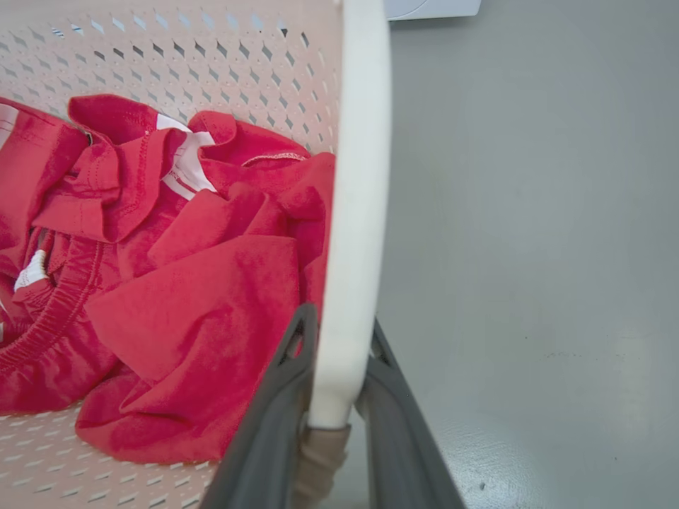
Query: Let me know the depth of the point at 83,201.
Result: Roughly 6.6 inches.
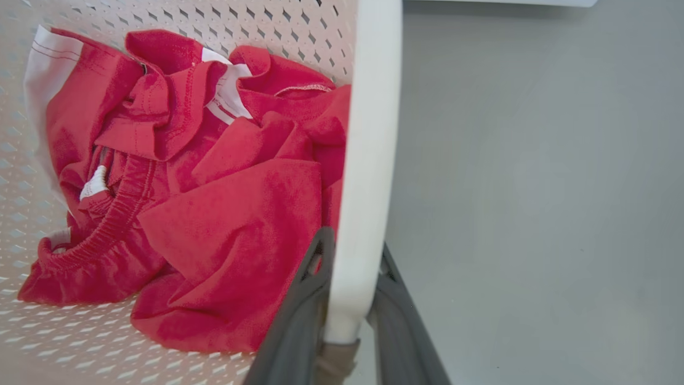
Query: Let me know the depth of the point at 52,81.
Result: Roughly 7.5 inches.
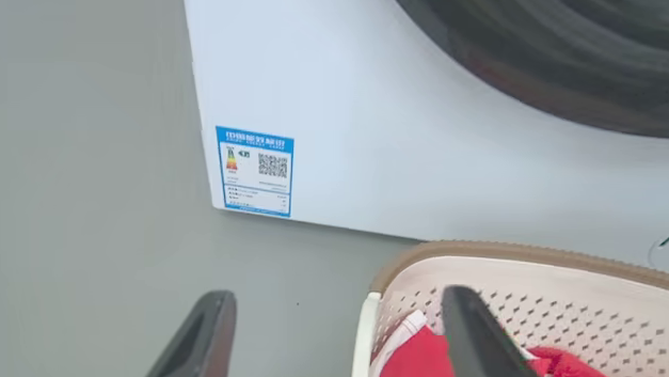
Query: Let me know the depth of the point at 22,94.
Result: Roughly 25.1 inches.
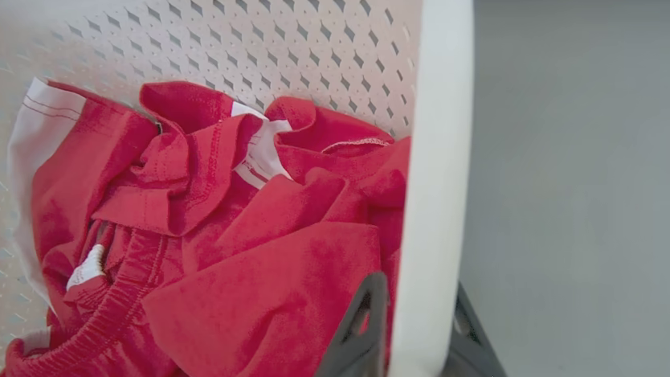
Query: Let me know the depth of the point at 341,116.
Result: Roughly 7.5 inches.
